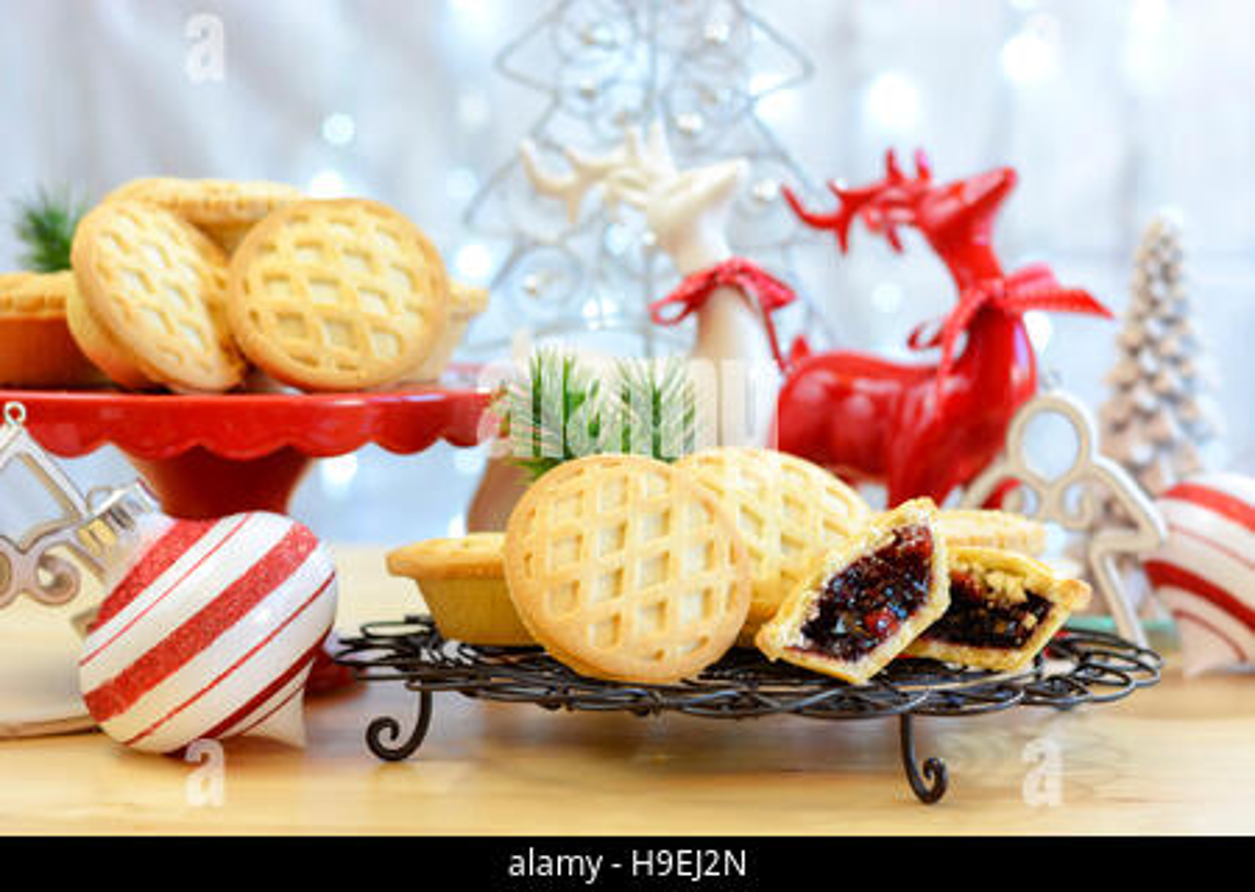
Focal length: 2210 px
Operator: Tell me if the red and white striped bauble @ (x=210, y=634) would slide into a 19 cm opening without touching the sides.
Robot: Yes
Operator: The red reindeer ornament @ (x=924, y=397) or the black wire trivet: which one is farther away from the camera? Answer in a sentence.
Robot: Ranking the red reindeer ornament @ (x=924, y=397) and the black wire trivet by depth, the farther comes out as the red reindeer ornament.
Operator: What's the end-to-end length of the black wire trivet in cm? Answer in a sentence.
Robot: The longest visible dimension of the black wire trivet is 23.2 cm.
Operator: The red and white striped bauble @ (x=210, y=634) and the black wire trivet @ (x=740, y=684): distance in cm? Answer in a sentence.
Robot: Taking depth into account, the red and white striped bauble @ (x=210, y=634) and the black wire trivet @ (x=740, y=684) are 15.3 cm apart.
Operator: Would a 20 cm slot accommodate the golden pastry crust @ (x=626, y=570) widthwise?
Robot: Yes
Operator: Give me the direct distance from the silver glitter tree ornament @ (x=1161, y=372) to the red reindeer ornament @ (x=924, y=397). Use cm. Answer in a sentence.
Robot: The straight-line distance between the silver glitter tree ornament @ (x=1161, y=372) and the red reindeer ornament @ (x=924, y=397) is 12.2 cm.
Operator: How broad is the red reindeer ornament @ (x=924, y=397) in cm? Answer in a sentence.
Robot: Measured across, the red reindeer ornament @ (x=924, y=397) comes to 11.9 cm.
